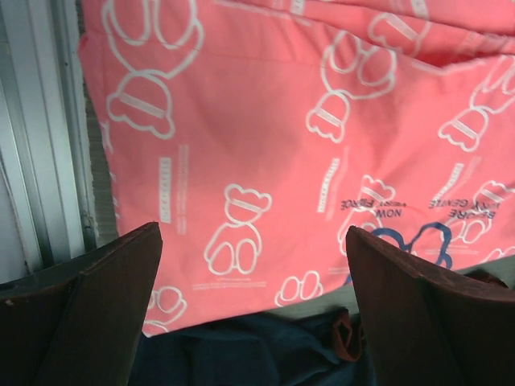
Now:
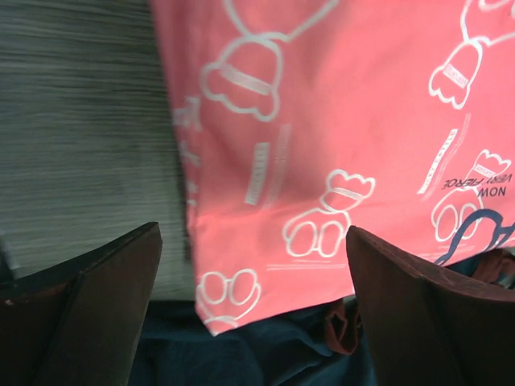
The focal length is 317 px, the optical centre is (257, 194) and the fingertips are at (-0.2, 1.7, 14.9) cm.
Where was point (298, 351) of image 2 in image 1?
[310, 356]
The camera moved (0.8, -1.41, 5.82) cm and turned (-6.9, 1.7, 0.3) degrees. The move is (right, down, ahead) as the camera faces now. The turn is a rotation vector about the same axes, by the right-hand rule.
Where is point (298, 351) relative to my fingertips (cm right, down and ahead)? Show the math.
In image 1: (310, 356)
Lens distortion: small
Corrected for the turn = (310, 356) rotated by (6.9, -1.7, -0.3) degrees = (299, 310)
Parallax in y = 310 - 351 = -41 px
Pixels from centre = 310 - 194 = 116 px
Depth = (focal length * move down - pixels from centre * move ahead) / parallax = (317 * (-1.41) - 116 * 5.82) / (-41) = (-446.97 - 675.12) / (-41) = -1122.09 / (-41) = 27.4 cm
Right of the camera ≈ 3.5 cm
Down from the camera ≈ 13.8 cm
Offset = (right, down, depth) - fingertips = (3.5, 13.8, 27.4) - (-0.2, 1.7, 14.9) = (3.7, 12.1, 12.5) cm
Between the fingers? no
